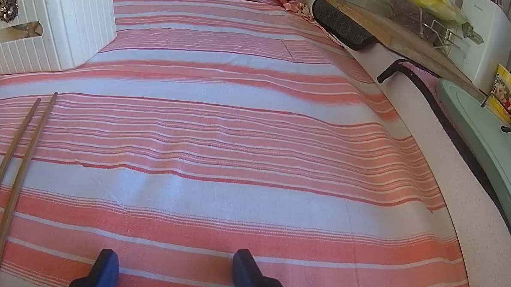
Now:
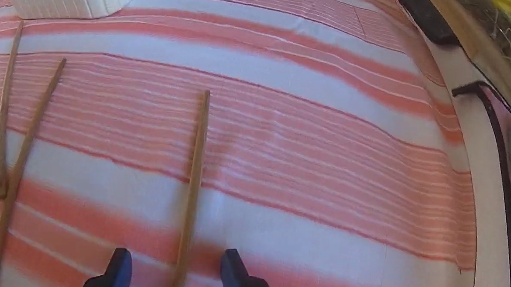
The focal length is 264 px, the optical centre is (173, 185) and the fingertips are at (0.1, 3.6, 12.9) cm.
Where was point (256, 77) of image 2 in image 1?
[200, 98]
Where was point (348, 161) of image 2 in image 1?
[291, 143]
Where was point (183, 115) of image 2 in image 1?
[141, 128]
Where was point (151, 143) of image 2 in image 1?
[116, 149]
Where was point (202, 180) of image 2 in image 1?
[161, 169]
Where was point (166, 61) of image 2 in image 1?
[125, 95]
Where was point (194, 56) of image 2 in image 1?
[148, 89]
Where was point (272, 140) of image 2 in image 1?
[219, 137]
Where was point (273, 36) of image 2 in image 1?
[212, 69]
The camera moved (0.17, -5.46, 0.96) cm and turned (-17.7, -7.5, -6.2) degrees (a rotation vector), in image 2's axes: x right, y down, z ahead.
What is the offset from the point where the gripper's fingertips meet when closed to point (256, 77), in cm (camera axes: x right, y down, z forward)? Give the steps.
Same point in image 1: (200, 98)
Lens distortion: large, but it has little effect on this depth
Corrected for the turn = (200, 98) rotated by (17.7, 7.5, 6.2) degrees = (260, -4)
Parallax in y = -4 − 77 = -81 px
Pixels from centre = -4 − 185 = -189 px
Depth = (focal length × move down − pixels from centre × move ahead) / parallax = (264 × (-5.46) − (-189) × 0.96) / (-81) = (-1441.44 − (-181.44)) / (-81) = -1260 / (-81) = 15.6 cm
Right of the camera ≈ 5.4 cm
Down from the camera ≈ -7.1 cm
Offset = (right, down, depth) − fingertips = (5.4, -7.1, 15.6) − (0.1, 3.6, 12.9) = (5.3, -10.7, 2.7) cm
Between the fingers? no
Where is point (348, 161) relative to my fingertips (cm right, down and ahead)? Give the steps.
Same point in image 1: (291, 143)
Lens distortion: large, but it has little effect on this depth
Corrected for the turn = (291, 143) rotated by (17.7, 7.5, 6.2) degrees = (360, 63)
Parallax in y = 63 − 161 = -98 px
Pixels from centre = 63 − 185 = -122 px
Depth = (focal length × move down − pixels from centre × move ahead) / parallax = (264 × (-5.46) − (-122) × 0.96) / (-98) = (-1441.44 − (-117.12)) / (-98) = -1324.32 / (-98) = 13.5 cm
Right of the camera ≈ 10.7 cm
Down from the camera ≈ -1.4 cm
Offset = (right, down, depth) − fingertips = (10.7, -1.4, 13.5) − (0.1, 3.6, 12.9) = (10.6, -5.0, 0.6) cm
Between the fingers? no
